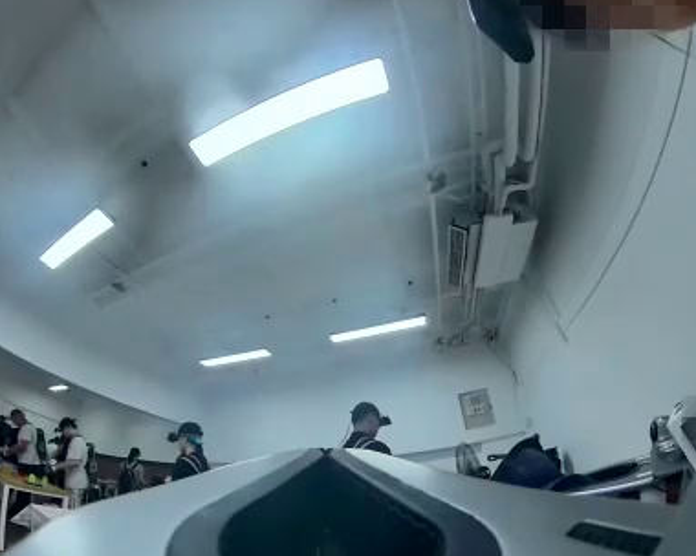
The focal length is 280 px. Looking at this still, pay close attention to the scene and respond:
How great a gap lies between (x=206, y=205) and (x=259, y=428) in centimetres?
375.4

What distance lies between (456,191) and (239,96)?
1975 millimetres

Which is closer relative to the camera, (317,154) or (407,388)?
(317,154)

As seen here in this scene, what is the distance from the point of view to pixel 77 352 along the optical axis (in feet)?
8.945

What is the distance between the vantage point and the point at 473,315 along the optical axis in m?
3.683

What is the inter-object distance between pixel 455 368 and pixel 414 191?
2.889 meters

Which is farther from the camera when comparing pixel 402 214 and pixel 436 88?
pixel 402 214

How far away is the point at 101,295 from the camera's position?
3091 millimetres

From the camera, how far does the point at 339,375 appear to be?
444.8 cm

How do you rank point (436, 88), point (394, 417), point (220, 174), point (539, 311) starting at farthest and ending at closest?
point (394, 417), point (539, 311), point (220, 174), point (436, 88)

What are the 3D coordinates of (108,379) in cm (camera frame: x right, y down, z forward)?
(-355.1, 143.2, 308.2)

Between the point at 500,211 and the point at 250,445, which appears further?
the point at 250,445

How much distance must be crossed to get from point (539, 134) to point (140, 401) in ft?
18.918

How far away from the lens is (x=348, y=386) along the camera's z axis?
169.43 inches

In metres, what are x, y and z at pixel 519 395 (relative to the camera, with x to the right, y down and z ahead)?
(2.574, 1.688, 3.526)

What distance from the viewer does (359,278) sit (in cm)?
347.0

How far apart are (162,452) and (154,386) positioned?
181.3 centimetres

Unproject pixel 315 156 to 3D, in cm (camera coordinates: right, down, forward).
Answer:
(-27.0, -107.2, 233.6)

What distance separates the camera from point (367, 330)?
10.816 feet

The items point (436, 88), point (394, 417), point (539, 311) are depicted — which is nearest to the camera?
point (436, 88)

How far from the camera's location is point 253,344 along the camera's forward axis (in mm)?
4393

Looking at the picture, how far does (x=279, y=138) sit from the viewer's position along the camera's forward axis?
7.148 feet

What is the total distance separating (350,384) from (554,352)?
2987 mm
